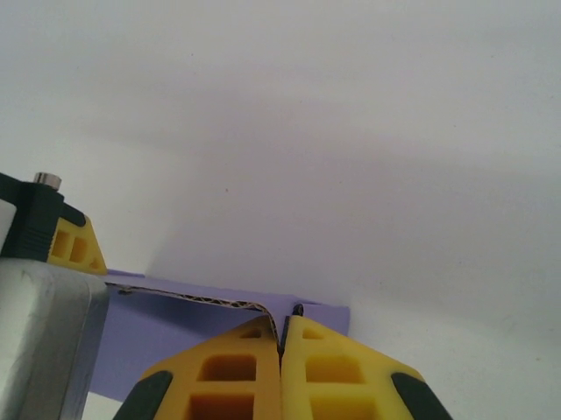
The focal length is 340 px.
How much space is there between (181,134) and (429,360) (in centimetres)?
24.4

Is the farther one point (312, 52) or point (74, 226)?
point (312, 52)

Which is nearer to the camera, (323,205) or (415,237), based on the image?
(415,237)

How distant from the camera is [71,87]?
360 mm

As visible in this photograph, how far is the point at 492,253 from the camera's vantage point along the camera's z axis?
0.621 feet

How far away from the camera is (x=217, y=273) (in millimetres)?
236

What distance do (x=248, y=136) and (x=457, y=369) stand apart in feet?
0.672

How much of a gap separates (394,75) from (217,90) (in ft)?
0.474

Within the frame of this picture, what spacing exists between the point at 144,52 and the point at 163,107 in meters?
0.082

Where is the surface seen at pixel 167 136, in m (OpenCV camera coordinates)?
(-0.098, -0.063, 0.294)

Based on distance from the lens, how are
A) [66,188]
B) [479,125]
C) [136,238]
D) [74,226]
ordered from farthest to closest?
[66,188]
[136,238]
[479,125]
[74,226]

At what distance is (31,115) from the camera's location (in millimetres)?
368

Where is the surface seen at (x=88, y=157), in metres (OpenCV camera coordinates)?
(-0.181, -0.048, 0.316)

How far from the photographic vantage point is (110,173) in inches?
11.81

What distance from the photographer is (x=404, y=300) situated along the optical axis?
19.5 cm

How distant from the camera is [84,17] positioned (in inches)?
15.73

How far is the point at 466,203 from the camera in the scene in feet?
0.663
